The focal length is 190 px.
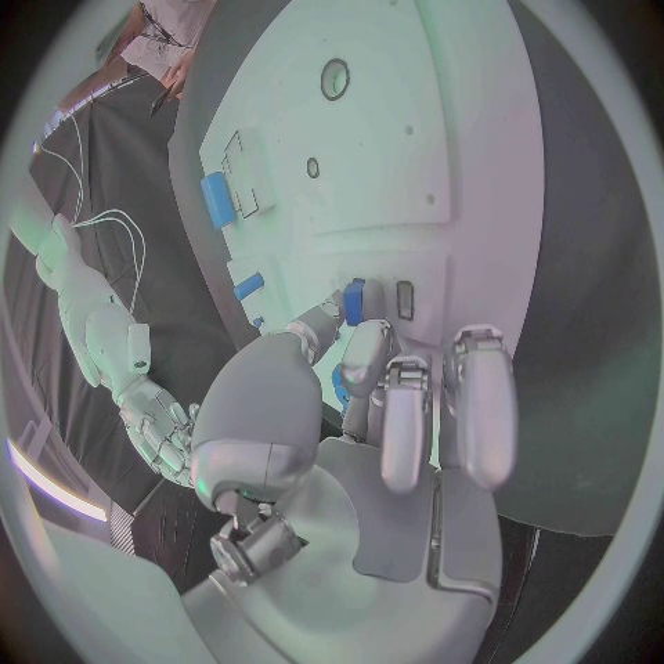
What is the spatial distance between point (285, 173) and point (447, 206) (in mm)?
133

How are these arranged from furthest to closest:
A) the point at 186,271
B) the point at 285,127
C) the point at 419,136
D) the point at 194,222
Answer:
1. the point at 186,271
2. the point at 194,222
3. the point at 285,127
4. the point at 419,136

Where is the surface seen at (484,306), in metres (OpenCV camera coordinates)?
(0.091, -0.014, 0.093)

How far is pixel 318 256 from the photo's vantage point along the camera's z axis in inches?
6.32

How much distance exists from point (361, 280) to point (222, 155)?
0.777 feet

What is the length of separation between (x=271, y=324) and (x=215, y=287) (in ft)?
1.196

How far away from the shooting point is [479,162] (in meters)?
0.062

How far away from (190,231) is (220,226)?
0.394m

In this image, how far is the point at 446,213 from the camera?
80 mm

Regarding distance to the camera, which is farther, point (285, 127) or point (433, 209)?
point (285, 127)

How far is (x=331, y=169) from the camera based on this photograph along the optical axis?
0.107m

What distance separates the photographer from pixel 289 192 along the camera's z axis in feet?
0.480

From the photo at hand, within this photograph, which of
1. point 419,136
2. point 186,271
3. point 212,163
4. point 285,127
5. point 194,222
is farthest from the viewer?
point 186,271

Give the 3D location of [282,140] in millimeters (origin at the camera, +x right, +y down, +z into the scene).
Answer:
(-45, -131, 122)

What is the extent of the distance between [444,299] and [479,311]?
0.024 meters

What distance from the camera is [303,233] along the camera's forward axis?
159 mm

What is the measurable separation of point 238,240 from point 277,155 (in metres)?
0.145

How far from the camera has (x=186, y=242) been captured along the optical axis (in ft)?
2.621

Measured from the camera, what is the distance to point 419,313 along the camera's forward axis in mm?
119

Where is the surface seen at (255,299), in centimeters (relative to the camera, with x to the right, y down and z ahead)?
(-12.4, -4.3, 27.0)

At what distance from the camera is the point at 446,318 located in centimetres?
11.5

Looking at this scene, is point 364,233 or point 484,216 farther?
point 364,233

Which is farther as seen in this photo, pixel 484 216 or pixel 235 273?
pixel 235 273
